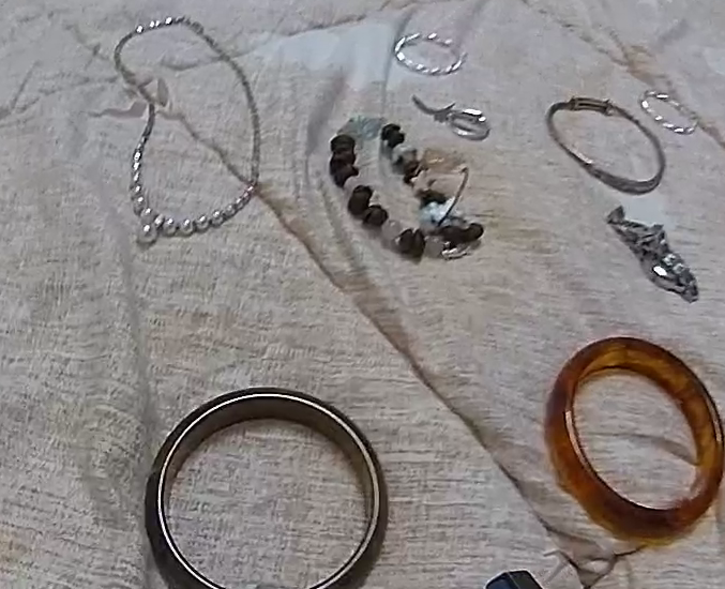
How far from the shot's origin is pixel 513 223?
0.275 meters

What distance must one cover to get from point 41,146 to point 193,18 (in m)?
0.140

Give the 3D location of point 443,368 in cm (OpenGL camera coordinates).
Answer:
(2.8, -2.5, -22.6)

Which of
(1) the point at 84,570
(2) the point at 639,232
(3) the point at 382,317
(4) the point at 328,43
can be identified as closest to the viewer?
(1) the point at 84,570

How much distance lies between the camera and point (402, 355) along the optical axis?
0.227 m

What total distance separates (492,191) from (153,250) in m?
0.146

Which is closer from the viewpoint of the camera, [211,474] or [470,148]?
[211,474]

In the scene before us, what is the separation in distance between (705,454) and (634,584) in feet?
0.202

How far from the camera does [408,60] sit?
349mm

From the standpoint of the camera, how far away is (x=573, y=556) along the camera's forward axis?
7.67 inches

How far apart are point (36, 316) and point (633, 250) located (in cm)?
25.1

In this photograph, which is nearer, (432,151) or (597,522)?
(597,522)

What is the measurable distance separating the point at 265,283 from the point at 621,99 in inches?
10.36

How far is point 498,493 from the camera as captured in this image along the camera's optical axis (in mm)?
203

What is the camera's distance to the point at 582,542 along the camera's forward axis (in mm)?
198

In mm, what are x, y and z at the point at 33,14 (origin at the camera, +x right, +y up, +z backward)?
(-192, 184, -350)

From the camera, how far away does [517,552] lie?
0.630 ft

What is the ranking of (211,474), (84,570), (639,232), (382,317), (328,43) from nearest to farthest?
(84,570) → (211,474) → (382,317) → (639,232) → (328,43)

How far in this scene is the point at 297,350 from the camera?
223 millimetres

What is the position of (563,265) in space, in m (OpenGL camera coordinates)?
(0.084, 0.014, -0.266)

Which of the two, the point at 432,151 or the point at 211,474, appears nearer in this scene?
the point at 211,474

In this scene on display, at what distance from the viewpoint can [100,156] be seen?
263 millimetres

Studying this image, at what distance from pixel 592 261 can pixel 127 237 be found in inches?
7.50
